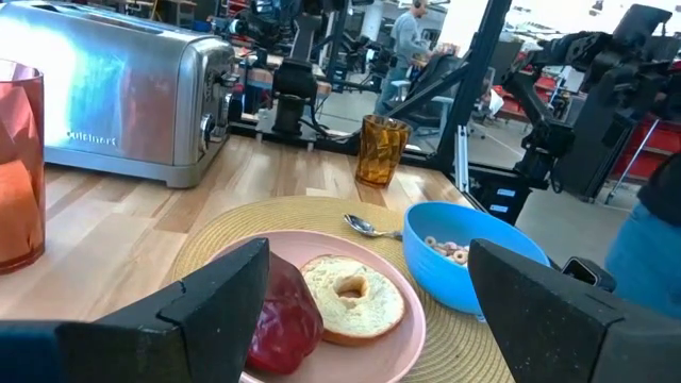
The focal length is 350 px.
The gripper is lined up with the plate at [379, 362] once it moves 18 millimetres to the right and 156 millimetres down.
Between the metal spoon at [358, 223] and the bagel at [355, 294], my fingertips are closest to the bagel.
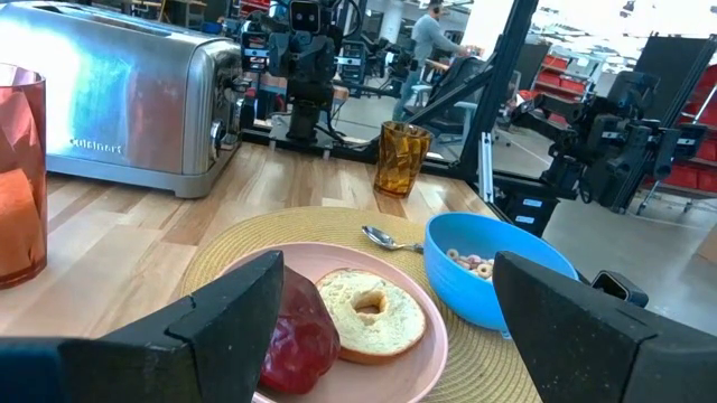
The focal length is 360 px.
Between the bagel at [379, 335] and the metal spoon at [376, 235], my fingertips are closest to the bagel.
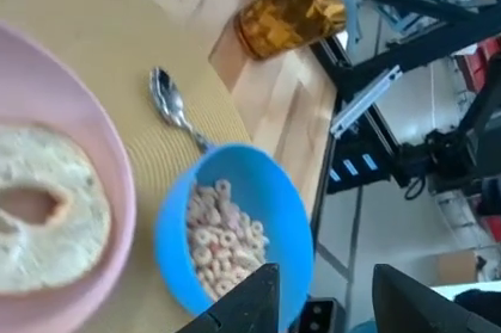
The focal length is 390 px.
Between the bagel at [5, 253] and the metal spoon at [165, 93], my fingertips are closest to the bagel.
